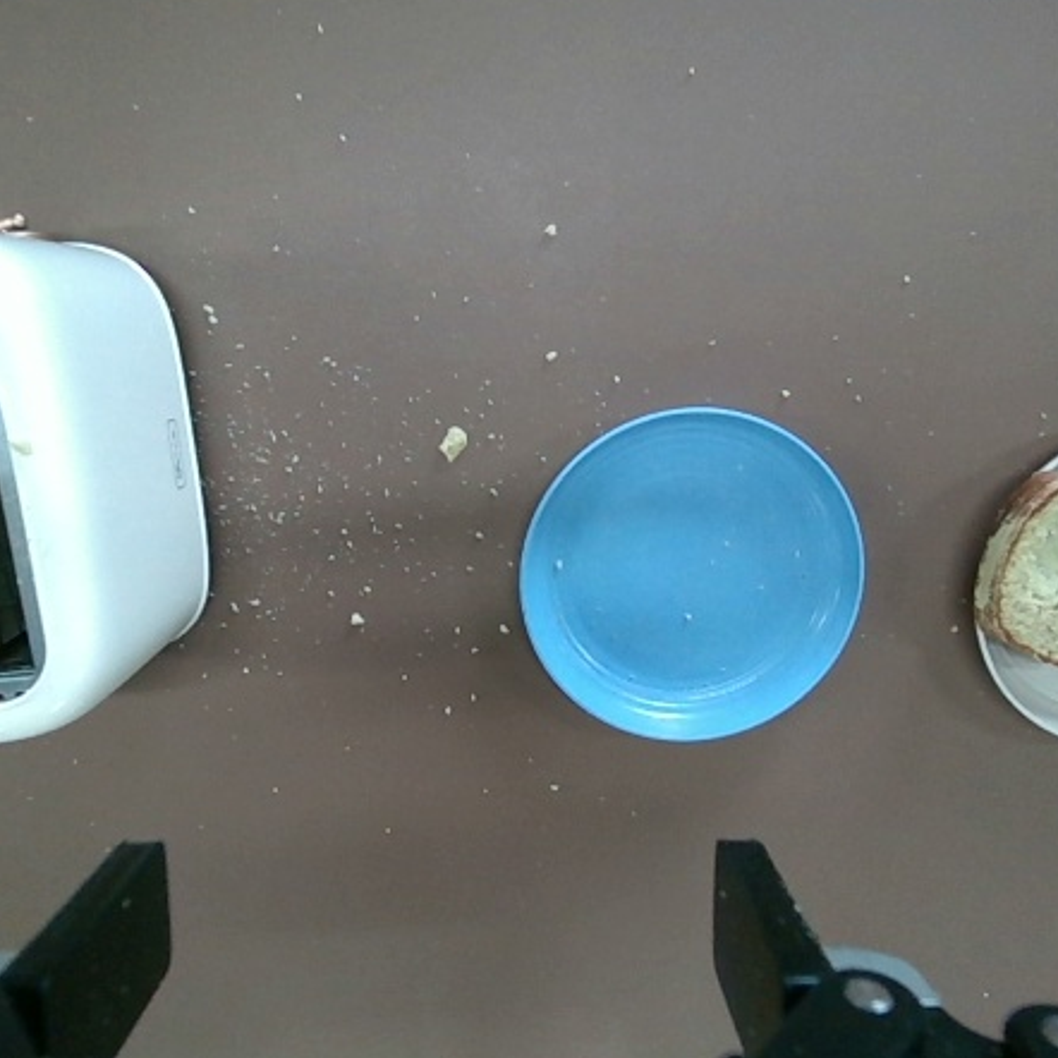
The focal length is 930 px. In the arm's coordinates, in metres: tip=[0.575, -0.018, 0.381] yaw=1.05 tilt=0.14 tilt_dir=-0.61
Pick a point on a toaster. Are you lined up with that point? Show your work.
Toaster: at (13, 357)
Where the gripper would land: (494, 470)
Gap right in the picture: about -0.188 m
Gap up in the picture: about 0.078 m
Picture right, in the arm's axes = (cos(yaw), sin(yaw)) = (cos(1.05), sin(1.05)) = (0.498, 0.867)
Picture up, in the arm's axes = (-sin(yaw), cos(yaw)) = (-0.867, 0.498)
Move = gap right * picture right + gap up * picture up = -0.188 * (0.498, 0.867) + 0.078 * (-0.867, 0.498) = (-0.161, -0.124) m
Goal = tip + move = (0.575, -0.018) + (-0.161, -0.124) = (0.414, -0.142) m
Length of the move = sqrt((-0.161)^2 + (-0.124)^2) = 0.203 m
Lined up (within 0.02 m)? 0.203 >= 0.02, so no
